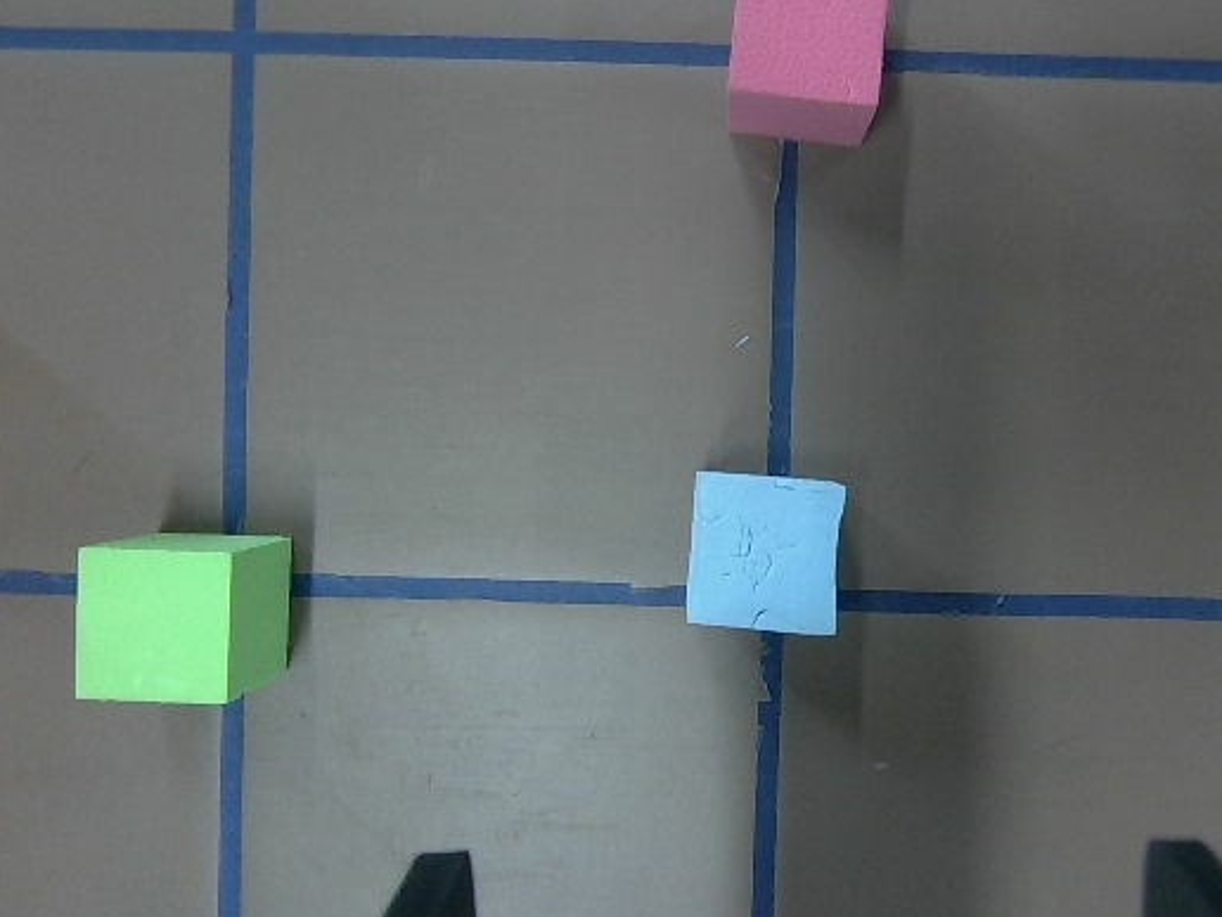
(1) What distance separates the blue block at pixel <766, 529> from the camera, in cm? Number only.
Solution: 42.8
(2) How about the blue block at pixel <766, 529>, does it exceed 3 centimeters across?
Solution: Yep.
